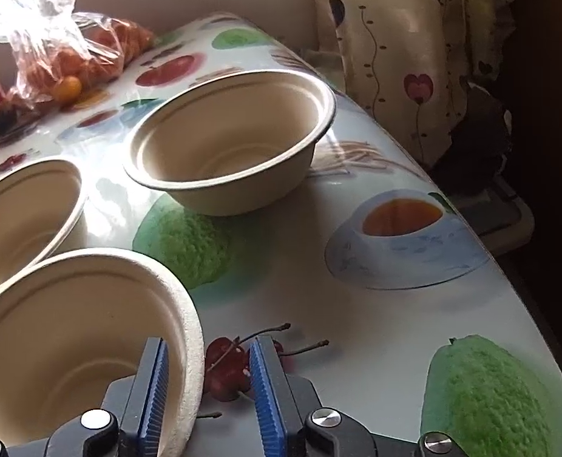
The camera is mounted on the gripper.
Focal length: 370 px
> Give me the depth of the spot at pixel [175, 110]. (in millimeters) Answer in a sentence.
It's 252 millimetres away.
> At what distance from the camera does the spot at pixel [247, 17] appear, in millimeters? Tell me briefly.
Roughly 658 millimetres from the viewpoint.
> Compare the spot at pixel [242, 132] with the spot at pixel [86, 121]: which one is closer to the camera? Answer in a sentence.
The spot at pixel [242, 132] is nearer.
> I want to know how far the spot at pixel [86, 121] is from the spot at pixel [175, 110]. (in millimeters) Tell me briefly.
Best guess: 193 millimetres.
